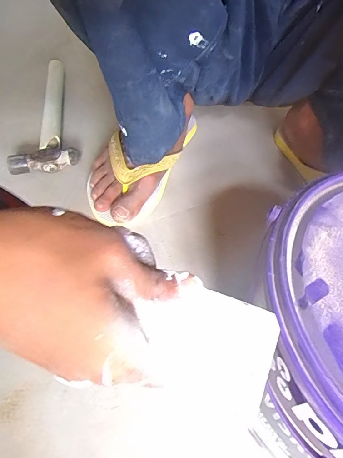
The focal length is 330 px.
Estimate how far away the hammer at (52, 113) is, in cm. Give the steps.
Opposite edges: (61, 62), (12, 175)
Actual size parallel to the image plane ≈ 19.1 cm
Apparent size = √((61 - 12)² + (175 - 62)²) = 123 px
Distance from the camera = focal length · actual size / apparent size = 330 · 19.1 / 123 = 51.2 cm
